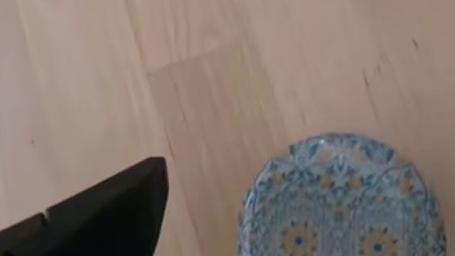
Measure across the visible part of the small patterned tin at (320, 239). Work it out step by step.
Physical size ≈ 5.6 cm
Endpoints: (239, 239), (446, 239)
Apparent size = 446 − 239 = 207 px
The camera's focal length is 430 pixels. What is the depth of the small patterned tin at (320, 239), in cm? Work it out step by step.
Distance from the camera = focal length × physical size ÷ apparent size = 430 × 5.6 ÷ 207 = 11.6 cm
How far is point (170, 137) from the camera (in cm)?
17.1
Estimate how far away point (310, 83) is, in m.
0.169
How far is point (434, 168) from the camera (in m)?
0.161
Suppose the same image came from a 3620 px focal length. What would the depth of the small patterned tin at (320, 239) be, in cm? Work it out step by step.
Distance from the camera = focal length × physical size ÷ apparent size = 3620 × 5.6 ÷ 207 = 97.9 cm
